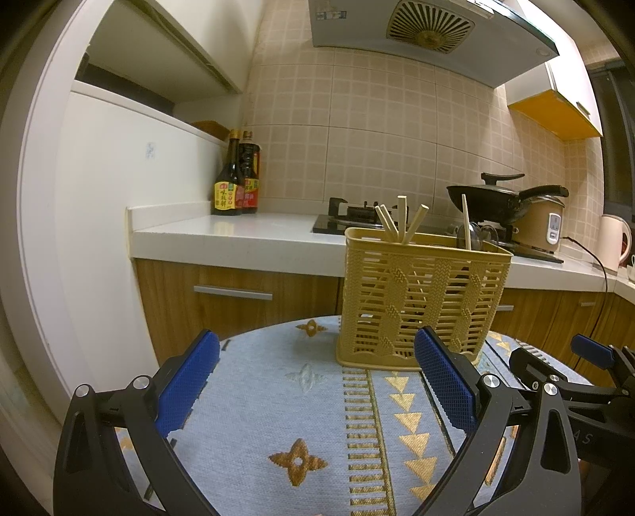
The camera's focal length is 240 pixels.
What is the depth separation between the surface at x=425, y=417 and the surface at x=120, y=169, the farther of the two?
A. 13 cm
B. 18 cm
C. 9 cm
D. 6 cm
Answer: A.
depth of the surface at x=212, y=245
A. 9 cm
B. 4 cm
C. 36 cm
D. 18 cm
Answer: C.
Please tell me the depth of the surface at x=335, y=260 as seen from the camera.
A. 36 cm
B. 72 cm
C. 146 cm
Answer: A.
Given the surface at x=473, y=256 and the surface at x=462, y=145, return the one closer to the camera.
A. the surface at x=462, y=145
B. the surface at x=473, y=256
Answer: B.
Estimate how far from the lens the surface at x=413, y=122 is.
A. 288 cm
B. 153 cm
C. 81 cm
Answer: C.
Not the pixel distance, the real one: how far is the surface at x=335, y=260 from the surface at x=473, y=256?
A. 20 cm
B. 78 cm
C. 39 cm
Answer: A.
